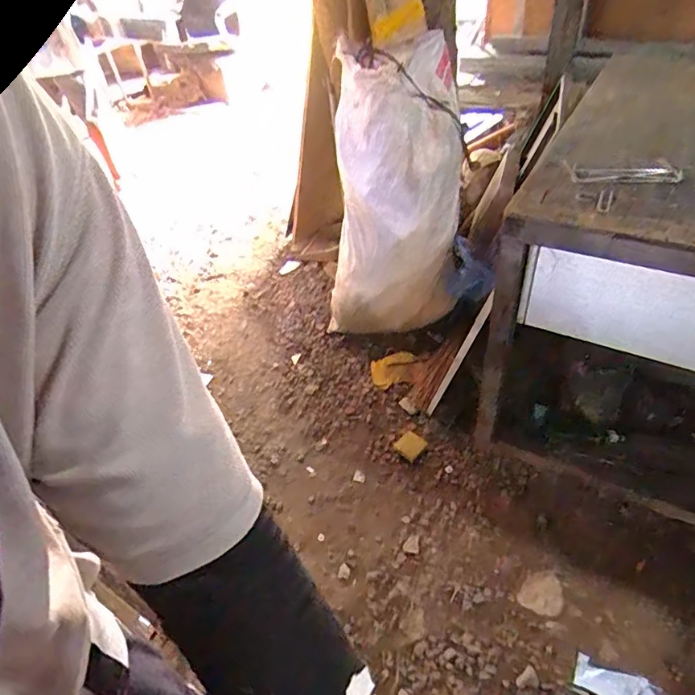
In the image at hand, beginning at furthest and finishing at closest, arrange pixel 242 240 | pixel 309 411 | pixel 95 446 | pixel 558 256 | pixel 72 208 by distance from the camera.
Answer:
pixel 242 240 → pixel 309 411 → pixel 558 256 → pixel 95 446 → pixel 72 208

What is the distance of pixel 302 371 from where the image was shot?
1.79m

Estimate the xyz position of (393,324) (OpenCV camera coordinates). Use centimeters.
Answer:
(15.9, -7.9, 179.0)

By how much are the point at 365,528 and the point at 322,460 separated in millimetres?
260

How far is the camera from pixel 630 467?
1404 mm

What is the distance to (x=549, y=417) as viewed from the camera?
143.9cm

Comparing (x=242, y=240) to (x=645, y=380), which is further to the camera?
(x=242, y=240)

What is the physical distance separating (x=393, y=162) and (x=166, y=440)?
1307 millimetres

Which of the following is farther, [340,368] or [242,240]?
[242,240]

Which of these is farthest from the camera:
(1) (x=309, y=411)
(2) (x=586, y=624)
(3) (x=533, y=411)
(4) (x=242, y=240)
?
(4) (x=242, y=240)

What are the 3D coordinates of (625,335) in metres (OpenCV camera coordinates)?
(0.582, -0.024, 1.088)

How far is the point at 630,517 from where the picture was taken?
4.444 feet

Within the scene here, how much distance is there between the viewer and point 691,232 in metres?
0.98

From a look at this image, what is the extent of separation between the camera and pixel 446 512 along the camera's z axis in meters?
1.43

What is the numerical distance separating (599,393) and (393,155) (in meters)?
0.83

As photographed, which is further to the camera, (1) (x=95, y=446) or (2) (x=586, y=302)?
(2) (x=586, y=302)

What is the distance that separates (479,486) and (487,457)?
8.5 cm

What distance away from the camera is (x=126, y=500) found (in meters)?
0.26

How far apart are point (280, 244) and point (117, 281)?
204.8 cm

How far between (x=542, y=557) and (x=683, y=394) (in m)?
0.61

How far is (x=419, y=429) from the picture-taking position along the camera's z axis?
162.8 centimetres

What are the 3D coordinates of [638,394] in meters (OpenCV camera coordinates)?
(0.870, 0.141, 1.556)

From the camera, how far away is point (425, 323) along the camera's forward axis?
1.75 m
